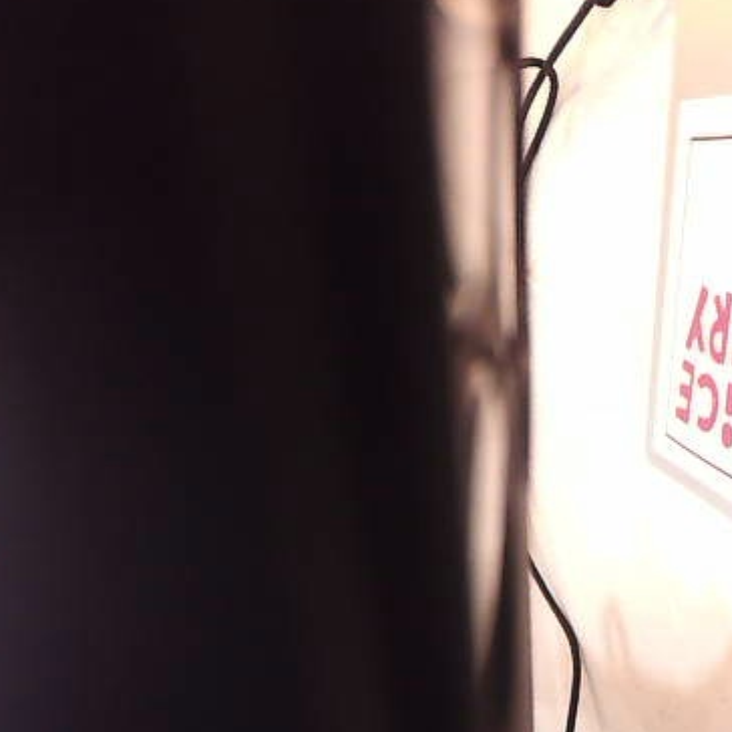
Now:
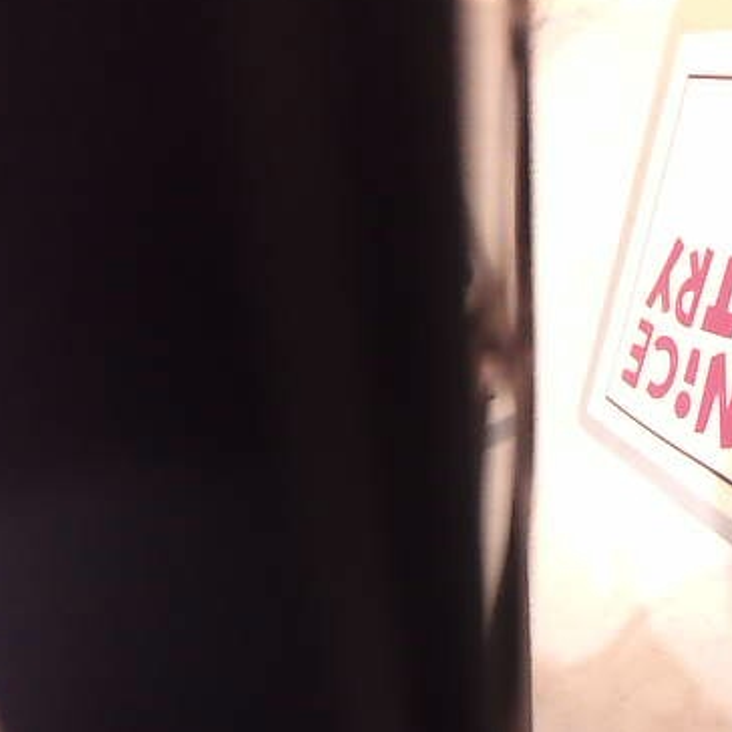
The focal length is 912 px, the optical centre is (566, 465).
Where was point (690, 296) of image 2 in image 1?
[720, 336]
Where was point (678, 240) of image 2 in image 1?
[703, 287]
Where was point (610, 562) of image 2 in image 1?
[701, 580]
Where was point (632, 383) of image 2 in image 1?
[684, 419]
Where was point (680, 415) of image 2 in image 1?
[727, 444]
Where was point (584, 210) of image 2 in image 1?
[631, 257]
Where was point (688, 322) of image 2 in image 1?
[721, 360]
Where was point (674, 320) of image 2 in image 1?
[710, 359]
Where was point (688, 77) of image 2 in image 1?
[691, 140]
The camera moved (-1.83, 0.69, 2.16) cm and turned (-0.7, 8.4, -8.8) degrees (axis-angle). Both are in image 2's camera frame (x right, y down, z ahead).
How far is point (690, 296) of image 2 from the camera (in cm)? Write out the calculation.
In image 1: (720, 336)
Lens distortion: small
With the camera's turn undone = (720, 336) rotated by (0.7, -8.4, 8.8) degrees = (604, 341)
Parallax in x = 604 − 690 = -86 px
Pixels from centre = 604 − 566 = 38 px
Depth = (focal length × move right − pixels from centre × move ahead) ÷ parallax = (912 × (-1.83) − 38 × 2.16) ÷ (-86) = (-1668.96 − 82.08) ÷ (-86) = -1751.04 ÷ (-86) = 20.4 cm
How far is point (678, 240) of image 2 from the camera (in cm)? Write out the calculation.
In image 1: (703, 287)
Lens distortion: small
With the camera's turn undone = (703, 287) rotated by (0.7, -8.4, 8.8) degrees = (595, 291)
Parallax in x = 595 − 678 = -83 px
Pixels from centre = 595 − 566 = 29 px
Depth = (focal length × move right − pixels from centre × move ahead) ÷ parallax = (912 × (-1.83) − 29 × 2.16) ÷ (-83) = (-1668.96 − 62.64) ÷ (-83) = -1731.6 ÷ (-83) = 20.9 cm
